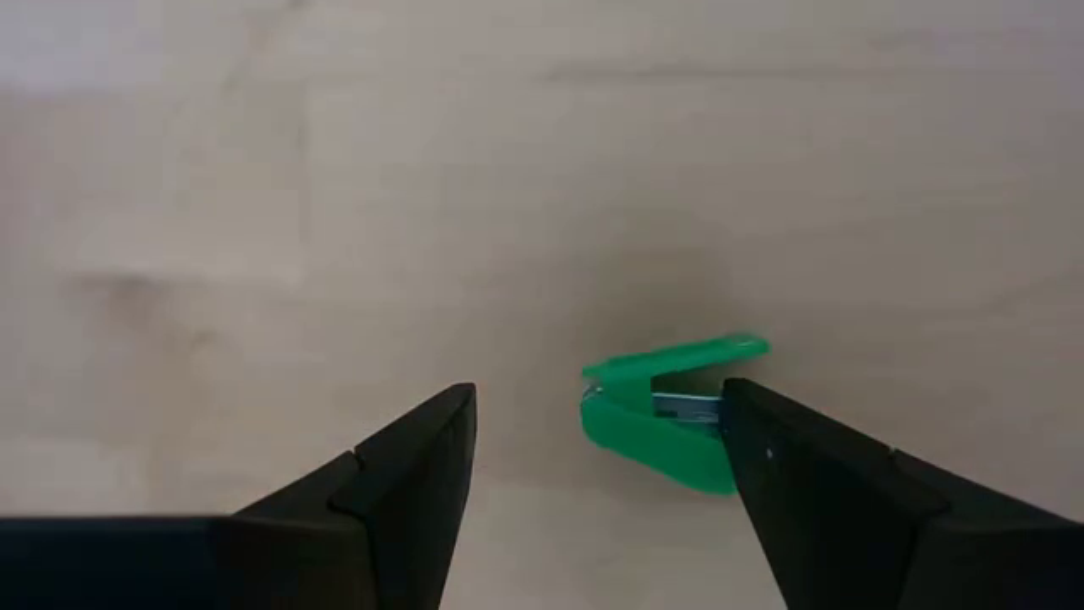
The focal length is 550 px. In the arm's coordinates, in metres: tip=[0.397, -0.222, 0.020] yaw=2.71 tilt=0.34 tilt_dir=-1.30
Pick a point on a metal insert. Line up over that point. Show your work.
Metal insert: at (691, 409)
Spot straight below the gripper: (603, 390)
Error right in the image ≈ 0.018 m
Error up in the image ≈ -0.004 m
Image right, in the arm's axes = (cos(yaw), sin(yaw)) = (cos(2.71), sin(2.71)) = (-0.908, 0.418)
Image up, in the arm's axes = (-sin(yaw), cos(yaw)) = (-0.418, -0.908)
Move = error right * image right + error up * image up = 0.018 * (-0.908, 0.418) + (-0.004) * (-0.418, -0.908) = (-0.015, 0.011) m
Goal = tip + move = (0.397, -0.222) + (-0.015, 0.011) = (0.382, -0.211) m
Distance to move = sqrt((-0.015)^2 + 0.011^2) = 0.019 m
Lined up already (within 0.02 m)? 0.019 < 0.02, so yes
